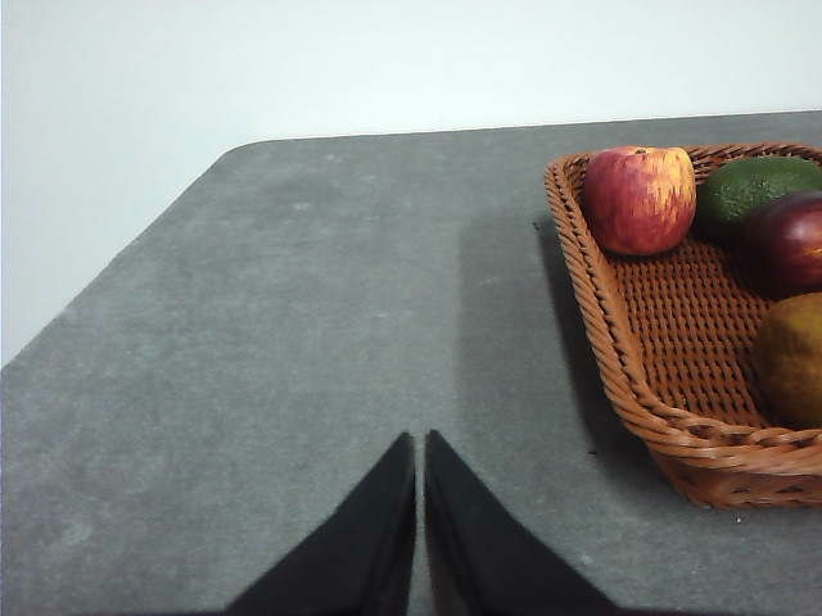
The red-yellow apple at (637, 189) stays where it is. Does the dark red apple at (780, 247) need to be moved left or right to reach it?
A: left B: right
A: left

To back off from the basket at (672, 321), should the gripper slide right or left?
A: left B: right
A: left

To get to the red-yellow apple at (637, 189), what vertical direction in the photo does the basket at (672, 321) need to move in?
A: down B: up
B: up

If the green fruit at (743, 185) marks the destination, how far should the red-yellow apple at (637, 189) travel left/right, up/down and forward/back as the camera sees it?
A: left by 71 millimeters, then up by 5 millimeters, then forward by 12 millimeters B: right by 71 millimeters, then up by 5 millimeters, then forward by 12 millimeters
B: right by 71 millimeters, then up by 5 millimeters, then forward by 12 millimeters

